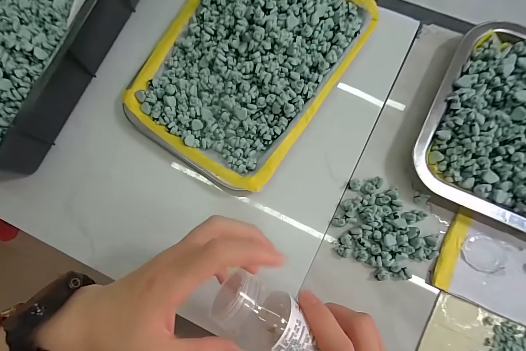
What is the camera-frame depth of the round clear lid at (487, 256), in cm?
26.2
